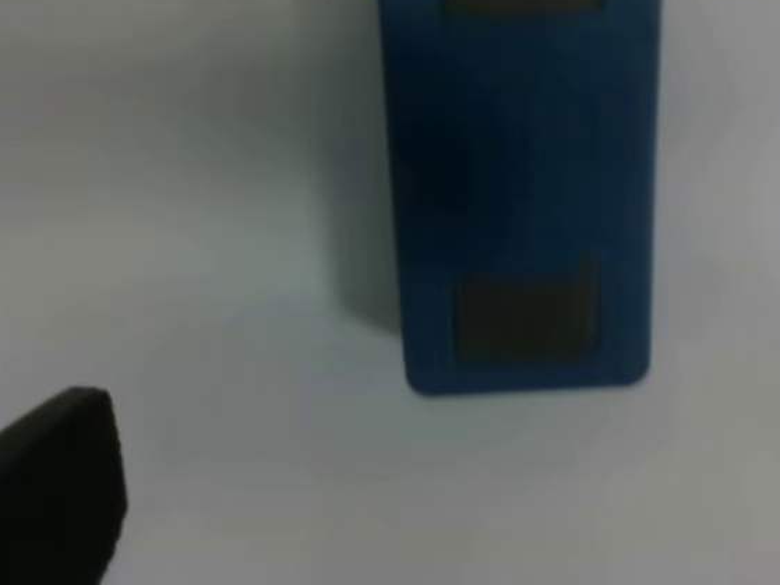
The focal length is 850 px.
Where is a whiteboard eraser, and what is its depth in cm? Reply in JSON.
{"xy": [521, 151], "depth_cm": 15.9}
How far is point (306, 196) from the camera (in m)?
0.185
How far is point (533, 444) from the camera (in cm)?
20.8
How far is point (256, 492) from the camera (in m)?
0.212
